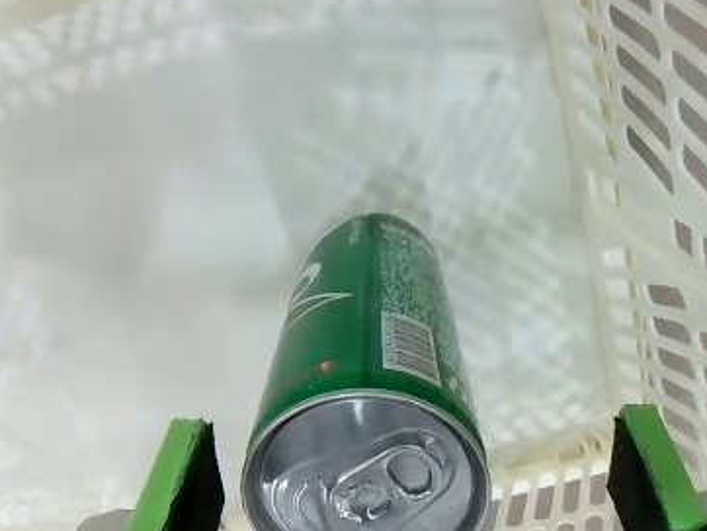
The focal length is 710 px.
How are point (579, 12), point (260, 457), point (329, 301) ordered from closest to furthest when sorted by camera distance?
point (260, 457), point (329, 301), point (579, 12)

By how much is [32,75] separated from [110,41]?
35mm

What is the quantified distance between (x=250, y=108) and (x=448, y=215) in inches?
3.21

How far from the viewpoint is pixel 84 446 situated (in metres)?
0.294

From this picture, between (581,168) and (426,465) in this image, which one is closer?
(426,465)

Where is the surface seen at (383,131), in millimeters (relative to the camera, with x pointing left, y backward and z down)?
(-10, -248, -47)

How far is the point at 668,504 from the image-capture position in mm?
101

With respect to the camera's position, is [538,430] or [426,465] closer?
[426,465]

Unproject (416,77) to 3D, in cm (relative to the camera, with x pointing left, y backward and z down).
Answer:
(-2.2, -24.1, -6.6)

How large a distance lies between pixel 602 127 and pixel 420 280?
77mm

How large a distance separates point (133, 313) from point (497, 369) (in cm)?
14.6

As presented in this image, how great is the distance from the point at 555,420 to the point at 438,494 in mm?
158

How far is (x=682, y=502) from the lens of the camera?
0.101 meters

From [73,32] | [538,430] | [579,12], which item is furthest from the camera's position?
[538,430]

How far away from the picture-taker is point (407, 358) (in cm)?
15.0

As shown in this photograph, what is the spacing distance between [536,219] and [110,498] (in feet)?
0.736

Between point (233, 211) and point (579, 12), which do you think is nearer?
point (579, 12)

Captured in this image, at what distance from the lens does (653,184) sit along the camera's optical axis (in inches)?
7.25

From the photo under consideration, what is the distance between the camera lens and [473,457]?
14.2cm

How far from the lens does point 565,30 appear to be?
21.8cm

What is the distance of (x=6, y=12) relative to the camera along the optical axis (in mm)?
232

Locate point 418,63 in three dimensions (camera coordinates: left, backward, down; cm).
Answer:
(-2.2, -24.0, -7.0)

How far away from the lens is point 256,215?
0.259 metres
